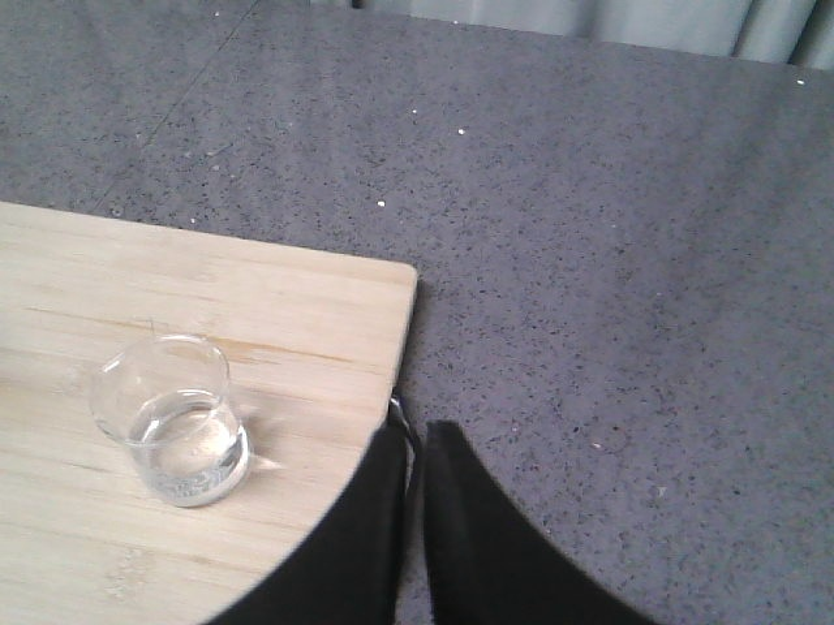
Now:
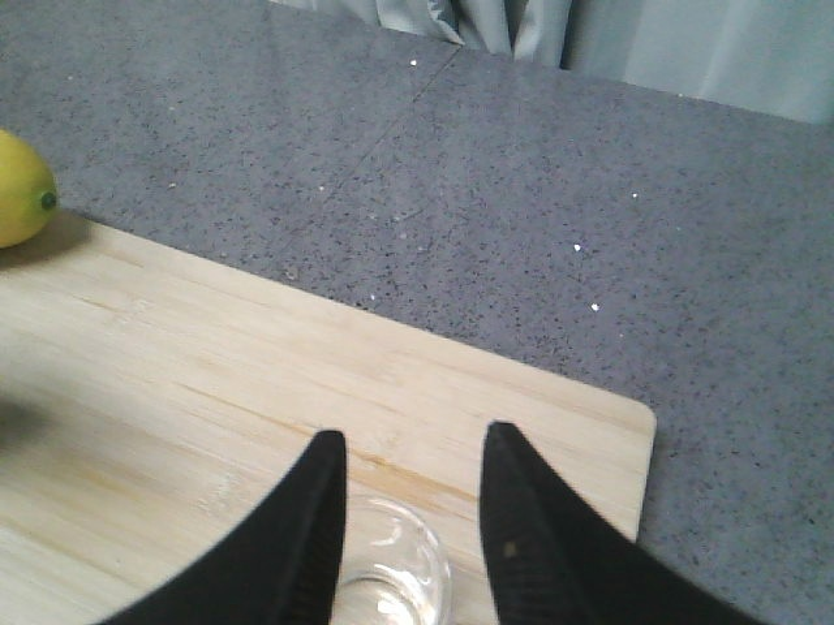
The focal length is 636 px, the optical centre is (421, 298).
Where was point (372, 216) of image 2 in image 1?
[186, 154]
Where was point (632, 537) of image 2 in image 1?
[395, 354]
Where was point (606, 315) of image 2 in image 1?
[390, 209]
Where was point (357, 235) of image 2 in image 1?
[174, 171]
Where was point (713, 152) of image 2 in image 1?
[480, 68]
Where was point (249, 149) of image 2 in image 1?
[65, 109]
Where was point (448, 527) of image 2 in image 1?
[259, 371]
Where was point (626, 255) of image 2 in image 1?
[406, 160]
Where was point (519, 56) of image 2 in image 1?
[315, 0]
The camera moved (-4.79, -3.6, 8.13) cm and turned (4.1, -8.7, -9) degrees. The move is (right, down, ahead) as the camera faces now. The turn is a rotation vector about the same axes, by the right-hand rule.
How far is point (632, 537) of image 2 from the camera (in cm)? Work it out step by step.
Same point in image 1: (395, 354)
Lens distortion: small
Corrected for the turn = (395, 354) rotated by (-4.1, 8.7, 9) degrees = (480, 403)
Shift in x = 480 - 632 = -152 px
Pixels from centre = 480 - 421 = 59 px
Depth = (focal length * move right - pixels from centre * move ahead) / shift = (636 * (-4.79) - 59 * 8.13) / (-152) = (-3046.44 - 479.67) / (-152) = -3526.11 / (-152) = 23.2 cm
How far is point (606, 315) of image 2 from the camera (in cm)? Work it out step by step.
Same point in image 1: (390, 209)
Lens distortion: small
Corrected for the turn = (390, 209) rotated by (-4.1, 8.7, 9) degrees = (497, 258)
Shift in x = 497 - 606 = -109 px
Pixels from centre = 497 - 421 = 76 px
Depth = (focal length * move right - pixels from centre * move ahead) / shift = (636 * (-4.79) - 76 * 8.13) / (-109) = (-3046.44 - 617.88) / (-109) = -3664.32 / (-109) = 33.6 cm
